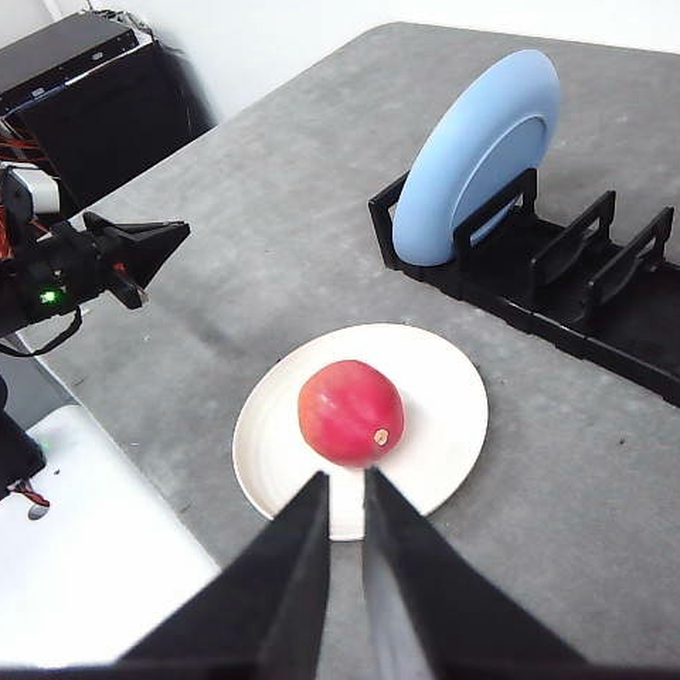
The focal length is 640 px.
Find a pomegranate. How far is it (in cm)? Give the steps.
Position in the image: (350, 404)
Edges: (318, 371), (382, 454)
Size in the image = sqrt((382 - 318)^2 + (454 - 371)^2) = 105 px
Real size ≈ 7.6 cm
Distance from the camera = focal length * real size / size in the image = 640 * 7.6 / 105 = 46.3 cm
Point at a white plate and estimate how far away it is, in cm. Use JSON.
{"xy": [438, 383], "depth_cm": 51.4}
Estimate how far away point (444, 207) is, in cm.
50.6
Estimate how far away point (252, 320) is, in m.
0.648
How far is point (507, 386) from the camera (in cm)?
51.2
